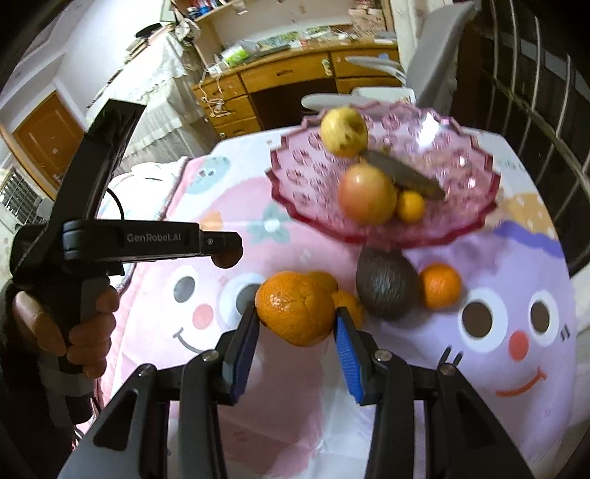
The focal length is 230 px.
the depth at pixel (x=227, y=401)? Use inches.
2.6 in
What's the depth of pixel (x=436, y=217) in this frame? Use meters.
0.209 m
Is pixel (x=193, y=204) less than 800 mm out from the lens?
yes
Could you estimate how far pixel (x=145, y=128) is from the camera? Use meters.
1.160 m
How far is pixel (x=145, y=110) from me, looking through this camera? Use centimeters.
104.9 cm
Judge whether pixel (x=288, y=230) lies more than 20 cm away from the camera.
yes
